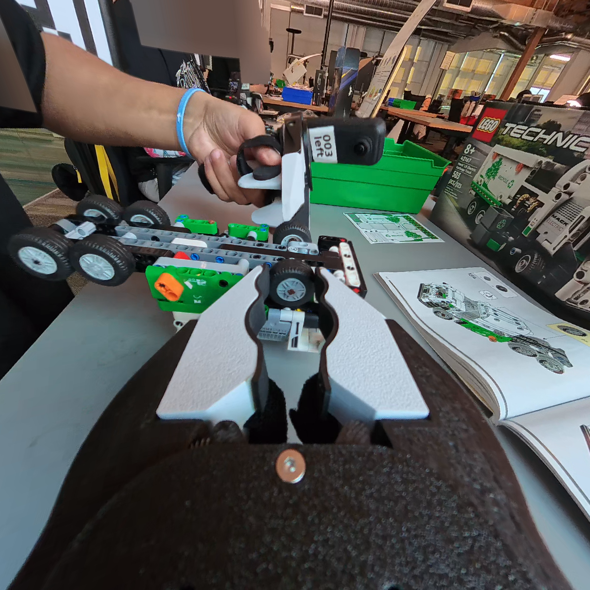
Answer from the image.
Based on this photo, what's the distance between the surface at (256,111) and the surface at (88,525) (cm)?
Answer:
146.1 centimeters
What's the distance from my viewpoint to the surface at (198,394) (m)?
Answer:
0.067 meters
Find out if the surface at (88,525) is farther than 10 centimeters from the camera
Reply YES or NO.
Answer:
NO
